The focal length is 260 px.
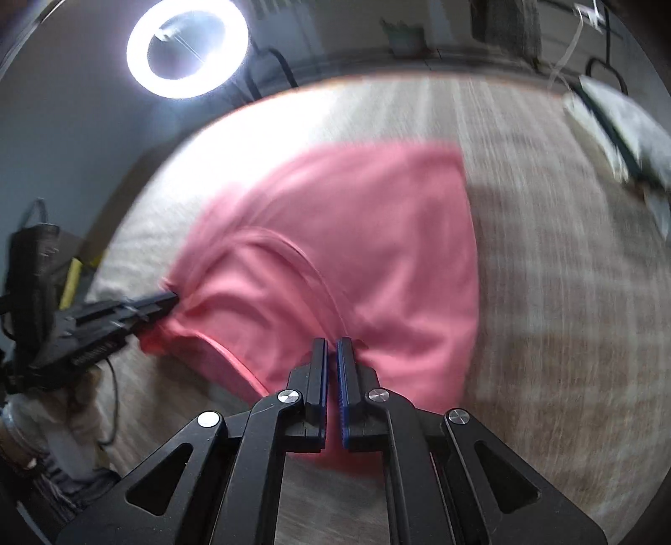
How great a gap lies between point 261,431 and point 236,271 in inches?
4.59

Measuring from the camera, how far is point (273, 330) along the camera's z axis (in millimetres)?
135

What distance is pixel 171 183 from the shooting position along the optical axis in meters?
0.376

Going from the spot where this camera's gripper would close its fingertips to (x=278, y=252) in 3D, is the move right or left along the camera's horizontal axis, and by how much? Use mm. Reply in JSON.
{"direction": "left", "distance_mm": 32}

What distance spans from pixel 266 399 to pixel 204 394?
120mm

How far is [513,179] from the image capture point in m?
0.162

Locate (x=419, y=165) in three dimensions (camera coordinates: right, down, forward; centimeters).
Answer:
(6.1, -7.7, 15.8)

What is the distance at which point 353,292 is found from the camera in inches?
5.25

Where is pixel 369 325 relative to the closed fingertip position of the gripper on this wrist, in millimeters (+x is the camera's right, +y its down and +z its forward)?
(18, -13, -7)

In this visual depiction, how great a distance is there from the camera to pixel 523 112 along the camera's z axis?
199mm

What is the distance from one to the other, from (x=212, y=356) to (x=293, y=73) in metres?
1.250

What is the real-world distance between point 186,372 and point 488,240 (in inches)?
9.62

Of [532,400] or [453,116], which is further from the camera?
[453,116]

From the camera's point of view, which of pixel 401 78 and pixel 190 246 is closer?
pixel 190 246

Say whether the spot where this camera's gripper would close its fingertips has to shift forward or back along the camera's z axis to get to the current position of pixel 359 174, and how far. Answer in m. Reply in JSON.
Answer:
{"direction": "forward", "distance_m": 0.039}

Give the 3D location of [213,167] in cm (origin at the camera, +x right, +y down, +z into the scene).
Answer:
(-17.0, -15.9, 32.0)

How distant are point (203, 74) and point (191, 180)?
0.913 feet

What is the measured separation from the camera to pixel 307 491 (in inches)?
4.29

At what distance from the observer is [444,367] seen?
0.332ft

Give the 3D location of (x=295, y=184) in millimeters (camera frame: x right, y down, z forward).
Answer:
(-25, -68, 178)

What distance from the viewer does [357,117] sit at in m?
0.263

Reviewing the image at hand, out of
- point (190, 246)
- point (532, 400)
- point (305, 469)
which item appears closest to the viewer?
point (532, 400)

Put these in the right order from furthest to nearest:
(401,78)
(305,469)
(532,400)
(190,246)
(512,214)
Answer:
(401,78) → (190,246) → (512,214) → (305,469) → (532,400)

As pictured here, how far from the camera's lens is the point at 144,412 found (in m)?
0.165

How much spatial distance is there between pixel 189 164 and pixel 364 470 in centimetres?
49.5

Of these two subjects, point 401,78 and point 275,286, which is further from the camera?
point 401,78

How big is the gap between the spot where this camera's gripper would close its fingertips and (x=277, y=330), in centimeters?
3.1
